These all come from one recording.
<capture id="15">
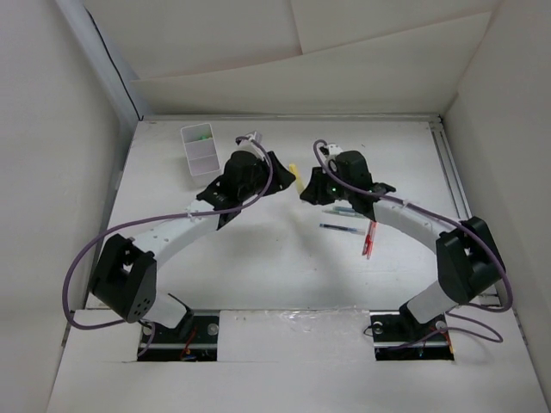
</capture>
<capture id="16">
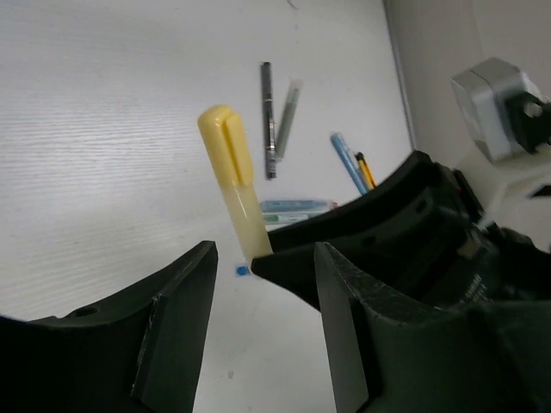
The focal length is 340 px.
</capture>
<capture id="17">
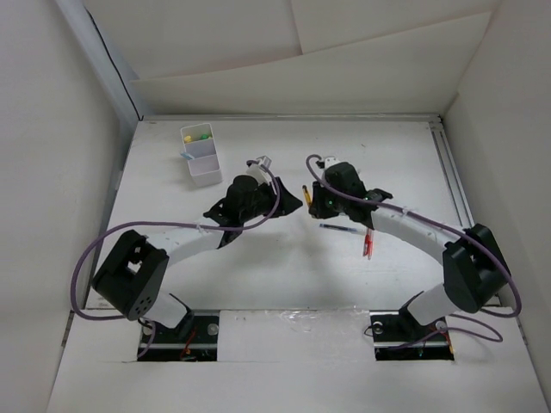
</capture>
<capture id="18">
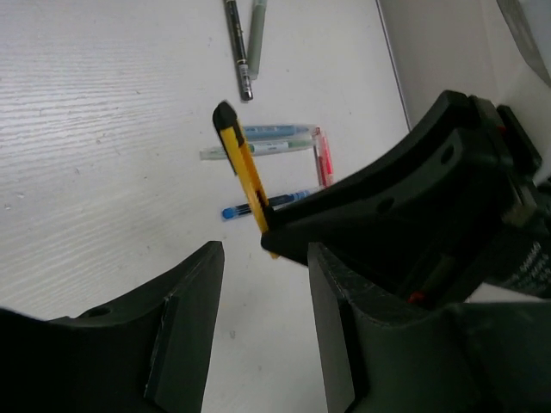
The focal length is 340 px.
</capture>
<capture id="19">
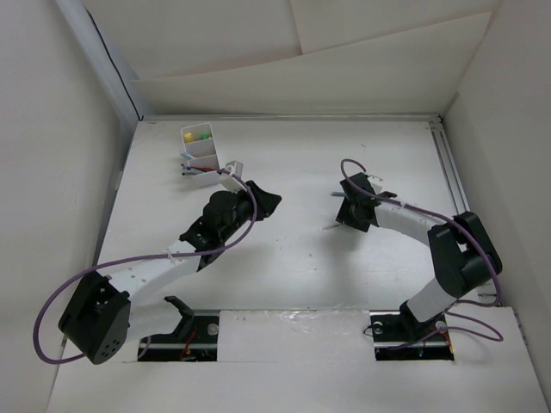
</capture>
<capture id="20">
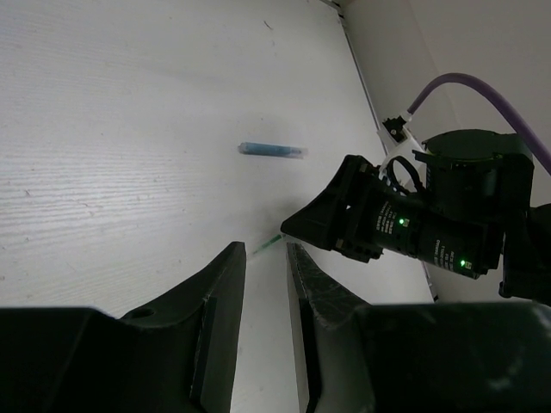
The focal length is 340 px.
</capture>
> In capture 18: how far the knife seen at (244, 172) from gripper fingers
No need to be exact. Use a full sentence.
Distance from the claw tips to the knife seen at (244, 172) is estimated at 5 cm.
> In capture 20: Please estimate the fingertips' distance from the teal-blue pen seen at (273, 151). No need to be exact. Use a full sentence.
The gap between the jaw tips and the teal-blue pen seen at (273, 151) is about 31 cm.
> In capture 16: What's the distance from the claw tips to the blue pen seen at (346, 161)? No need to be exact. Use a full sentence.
Measured from the fingertips, the blue pen seen at (346, 161) is 37 cm away.
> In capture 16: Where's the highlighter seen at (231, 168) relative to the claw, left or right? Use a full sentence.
Aligning the TCP with the highlighter seen at (231, 168) requires a shift to the left.
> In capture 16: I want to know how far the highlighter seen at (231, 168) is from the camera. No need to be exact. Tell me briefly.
The depth of the highlighter seen at (231, 168) is 19 cm.
